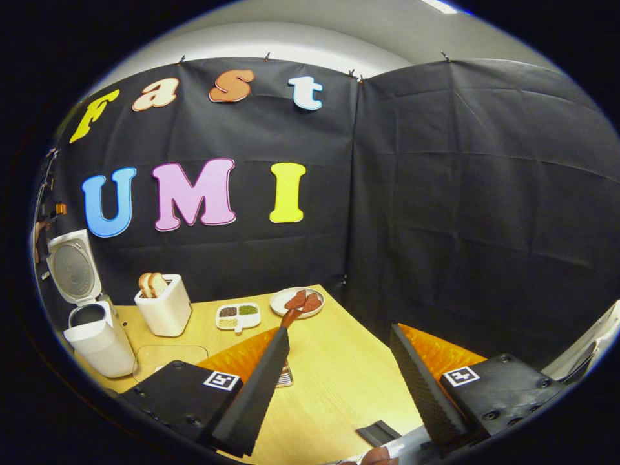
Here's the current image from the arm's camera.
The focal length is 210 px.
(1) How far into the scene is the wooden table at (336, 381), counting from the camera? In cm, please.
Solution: 33.9
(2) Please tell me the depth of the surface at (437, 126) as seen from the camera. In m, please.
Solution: 0.629
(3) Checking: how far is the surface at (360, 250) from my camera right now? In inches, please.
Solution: 39.9
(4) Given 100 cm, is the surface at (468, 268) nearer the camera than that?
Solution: yep
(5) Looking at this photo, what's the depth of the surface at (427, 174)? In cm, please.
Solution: 70.4
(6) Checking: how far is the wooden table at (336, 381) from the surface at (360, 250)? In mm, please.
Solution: 755
